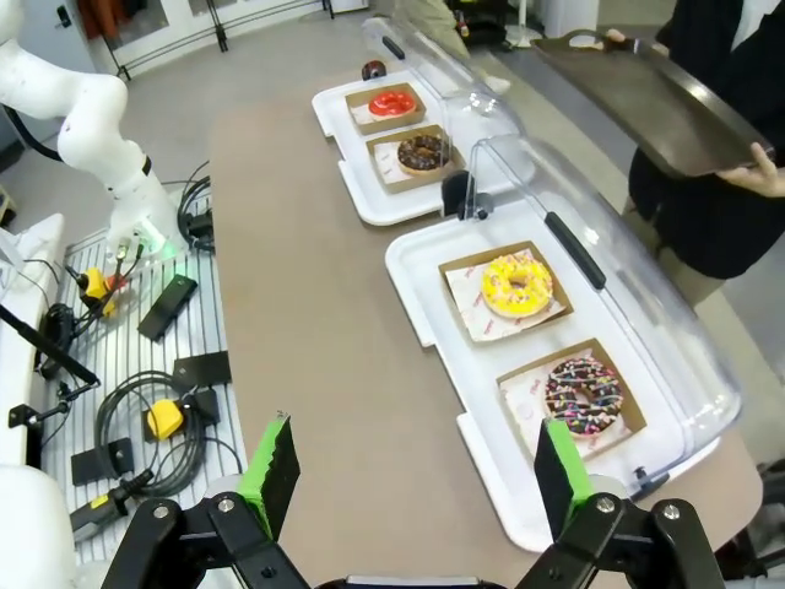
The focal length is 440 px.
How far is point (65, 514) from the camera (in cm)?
30.3
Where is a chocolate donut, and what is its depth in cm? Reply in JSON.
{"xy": [579, 379], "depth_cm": 47.1}
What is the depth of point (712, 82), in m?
0.524
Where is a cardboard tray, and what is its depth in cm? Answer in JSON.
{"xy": [401, 135], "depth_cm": 77.6}
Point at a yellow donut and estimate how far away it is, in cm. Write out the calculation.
Location: (516, 282)
Edges: (482, 285), (552, 285)
Size in pixels = 552 - 482 = 70 px
Physical size ≈ 9.2 cm
Depth = focal length × physical size / size in pixels = 440 × 9.2 / 70 = 57.8 cm
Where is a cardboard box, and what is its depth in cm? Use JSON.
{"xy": [358, 98], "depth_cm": 87.2}
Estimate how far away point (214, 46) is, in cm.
334.1
